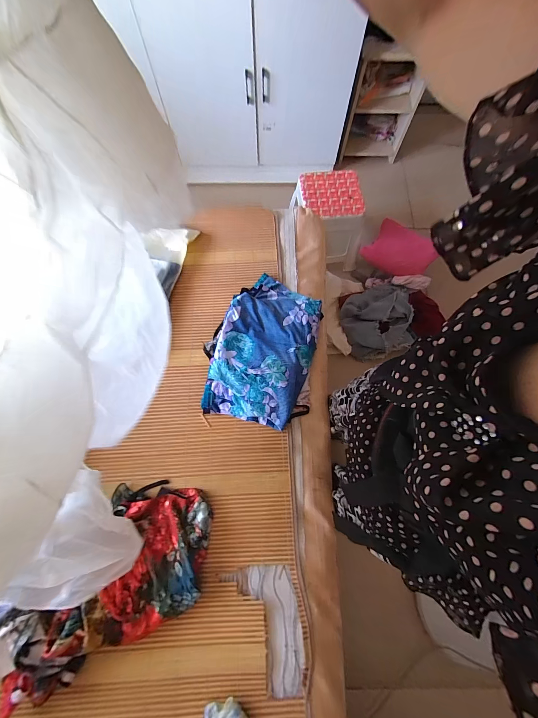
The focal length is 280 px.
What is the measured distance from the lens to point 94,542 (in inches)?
15.07

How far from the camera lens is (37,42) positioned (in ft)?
0.80

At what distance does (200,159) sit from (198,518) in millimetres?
1626

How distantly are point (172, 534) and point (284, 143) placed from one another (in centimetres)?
166.3

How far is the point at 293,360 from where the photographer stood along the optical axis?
26.75 inches

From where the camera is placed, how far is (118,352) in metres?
0.45

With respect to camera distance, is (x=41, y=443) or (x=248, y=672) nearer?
(x=41, y=443)

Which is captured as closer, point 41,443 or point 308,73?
point 41,443

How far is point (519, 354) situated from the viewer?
7.40 inches

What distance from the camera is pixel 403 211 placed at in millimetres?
1373

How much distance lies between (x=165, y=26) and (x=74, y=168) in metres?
1.21

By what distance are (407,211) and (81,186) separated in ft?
4.78

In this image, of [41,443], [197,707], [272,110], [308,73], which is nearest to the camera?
[41,443]

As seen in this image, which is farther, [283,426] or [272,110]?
[272,110]

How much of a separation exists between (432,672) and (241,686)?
871mm

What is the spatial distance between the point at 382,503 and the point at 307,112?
5.206 ft

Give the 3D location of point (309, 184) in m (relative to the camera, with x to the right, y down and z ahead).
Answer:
(0.161, -0.697, 1.139)

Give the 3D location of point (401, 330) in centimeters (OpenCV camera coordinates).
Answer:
(53.3, -11.5, 114.4)

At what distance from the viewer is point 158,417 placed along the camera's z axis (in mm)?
679

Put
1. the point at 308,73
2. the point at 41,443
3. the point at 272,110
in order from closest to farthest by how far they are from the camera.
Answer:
the point at 41,443 → the point at 308,73 → the point at 272,110

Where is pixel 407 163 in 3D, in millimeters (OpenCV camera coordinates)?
(763, -1073, 1569)

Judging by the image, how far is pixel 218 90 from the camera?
1226mm

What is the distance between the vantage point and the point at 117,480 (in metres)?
0.64
